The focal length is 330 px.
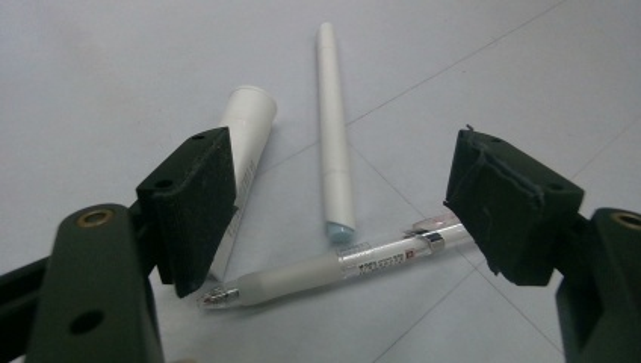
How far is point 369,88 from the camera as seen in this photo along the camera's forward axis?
19.3 cm

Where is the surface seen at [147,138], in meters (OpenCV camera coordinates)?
(-0.090, -0.023, 0.171)

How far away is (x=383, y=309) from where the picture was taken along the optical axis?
0.411ft

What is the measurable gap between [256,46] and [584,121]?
199mm

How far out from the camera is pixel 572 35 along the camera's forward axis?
225mm

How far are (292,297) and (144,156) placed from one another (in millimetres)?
103

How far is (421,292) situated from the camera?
12.9 cm

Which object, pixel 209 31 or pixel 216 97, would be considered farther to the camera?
pixel 209 31

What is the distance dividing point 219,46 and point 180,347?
0.178 meters

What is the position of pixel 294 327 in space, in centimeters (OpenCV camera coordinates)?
(-1.0, 5.4, 12.1)

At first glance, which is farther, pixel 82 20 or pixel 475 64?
pixel 82 20

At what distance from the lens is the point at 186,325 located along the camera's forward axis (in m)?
0.121

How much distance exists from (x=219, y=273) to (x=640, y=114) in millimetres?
237

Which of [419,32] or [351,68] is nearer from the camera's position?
[351,68]

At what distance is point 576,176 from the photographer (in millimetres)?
160

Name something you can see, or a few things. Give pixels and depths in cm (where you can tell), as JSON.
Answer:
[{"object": "thick white marker", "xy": [245, 144], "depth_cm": 14.3}, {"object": "clear gel pen", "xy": [340, 265]}, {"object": "slim white pen", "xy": [333, 152], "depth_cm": 15.6}]

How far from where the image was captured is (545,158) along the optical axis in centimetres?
16.6

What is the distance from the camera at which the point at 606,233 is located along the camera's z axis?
64 millimetres
